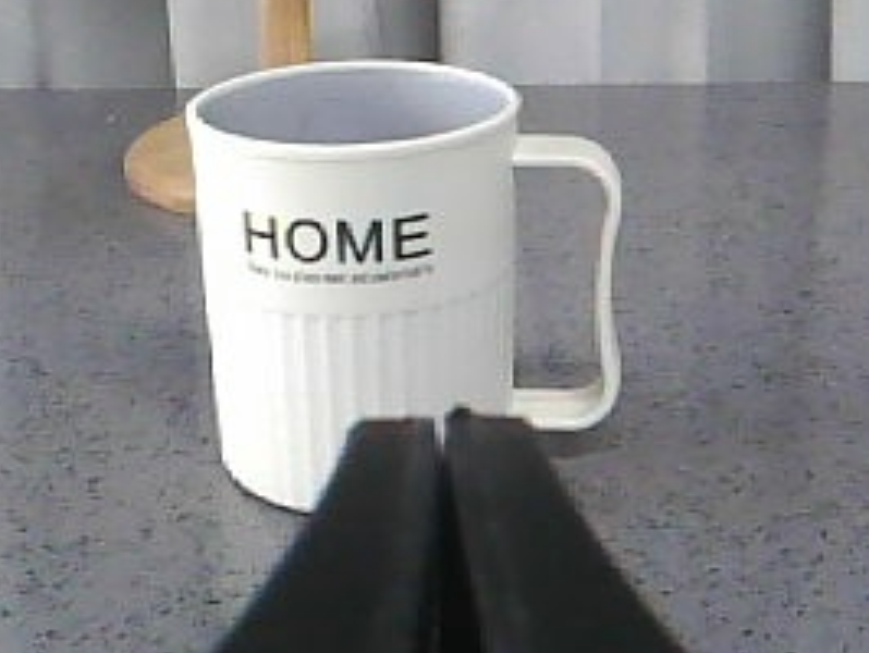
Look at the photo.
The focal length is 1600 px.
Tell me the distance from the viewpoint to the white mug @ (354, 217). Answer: 36.5 cm
